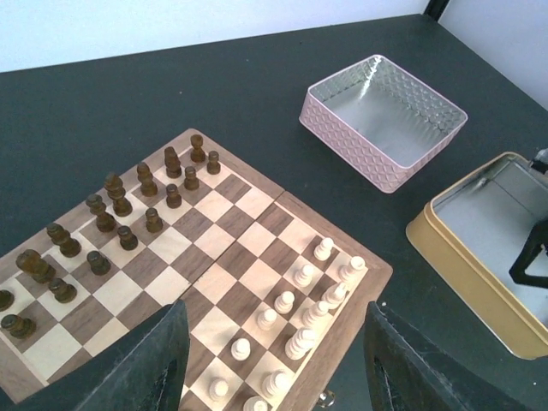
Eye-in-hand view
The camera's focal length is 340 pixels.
In this image, the pawn at column 128, row 240 sits on the gripper's left.
In the photo, the checkered board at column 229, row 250 is found to the left of the gripper.
